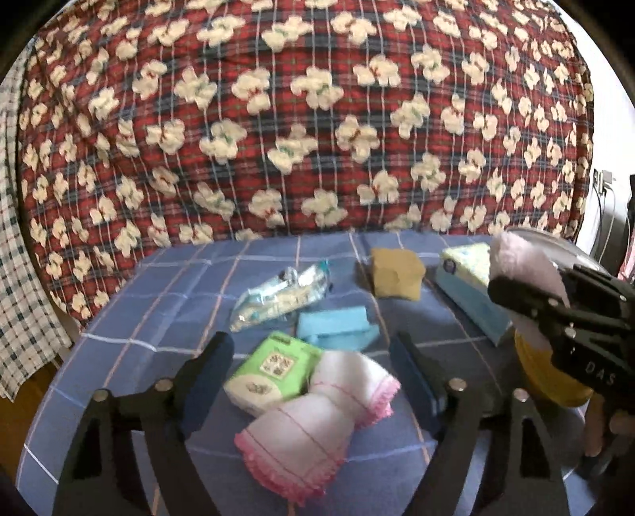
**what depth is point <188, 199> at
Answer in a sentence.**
I'd say 0.385 m.

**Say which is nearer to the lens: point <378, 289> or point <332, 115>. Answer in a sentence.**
It looks like point <378, 289> is nearer.

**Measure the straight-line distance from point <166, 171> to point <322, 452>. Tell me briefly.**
Around 0.440 m.

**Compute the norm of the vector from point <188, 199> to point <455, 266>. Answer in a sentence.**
My estimate is 0.430 m.

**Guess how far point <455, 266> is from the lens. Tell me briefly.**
Looks like 0.246 m.

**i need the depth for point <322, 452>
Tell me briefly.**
Approximately 0.100 m.

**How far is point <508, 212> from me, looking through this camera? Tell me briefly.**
0.432 m.

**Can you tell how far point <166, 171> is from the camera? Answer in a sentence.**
It's 0.340 m away.

